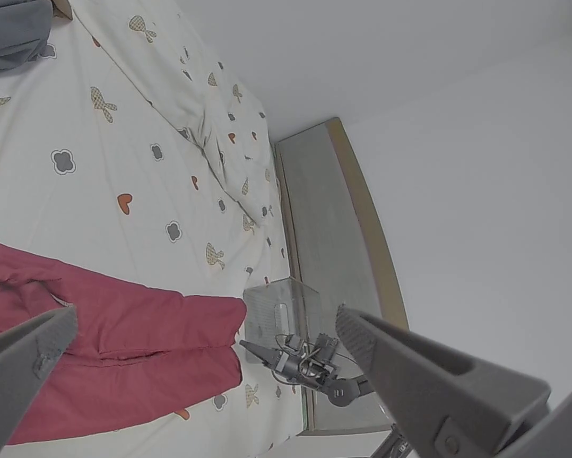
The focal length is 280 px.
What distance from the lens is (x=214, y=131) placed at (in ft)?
2.459

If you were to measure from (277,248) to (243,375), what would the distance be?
58.6cm

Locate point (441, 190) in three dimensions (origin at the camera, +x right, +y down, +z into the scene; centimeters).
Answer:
(78.6, -16.2, 135.5)

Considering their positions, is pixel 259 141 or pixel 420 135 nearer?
pixel 259 141

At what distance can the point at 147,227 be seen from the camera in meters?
0.498

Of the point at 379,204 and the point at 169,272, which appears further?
the point at 379,204

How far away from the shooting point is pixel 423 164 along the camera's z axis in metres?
1.431

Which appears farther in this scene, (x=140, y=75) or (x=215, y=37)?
(x=215, y=37)

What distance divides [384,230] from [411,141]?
543 mm

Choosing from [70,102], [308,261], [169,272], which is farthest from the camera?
[308,261]

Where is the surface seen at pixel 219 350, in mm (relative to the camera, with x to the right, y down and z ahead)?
(-130, 266, 576)

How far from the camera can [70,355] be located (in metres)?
0.277

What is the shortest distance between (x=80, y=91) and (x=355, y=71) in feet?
4.263

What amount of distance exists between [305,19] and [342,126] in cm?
70.1

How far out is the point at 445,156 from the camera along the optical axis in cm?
140.4

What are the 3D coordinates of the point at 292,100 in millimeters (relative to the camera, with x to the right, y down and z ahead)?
(57, -667, 1371)

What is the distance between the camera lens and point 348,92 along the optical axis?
141.0 centimetres

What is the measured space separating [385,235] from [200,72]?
1.089m

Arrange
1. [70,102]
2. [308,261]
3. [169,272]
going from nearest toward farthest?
[70,102] < [169,272] < [308,261]

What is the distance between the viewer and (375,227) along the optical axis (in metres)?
1.310

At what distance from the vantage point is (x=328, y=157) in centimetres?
147.0

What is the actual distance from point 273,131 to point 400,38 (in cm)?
84.7

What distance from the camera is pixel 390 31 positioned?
1106 millimetres
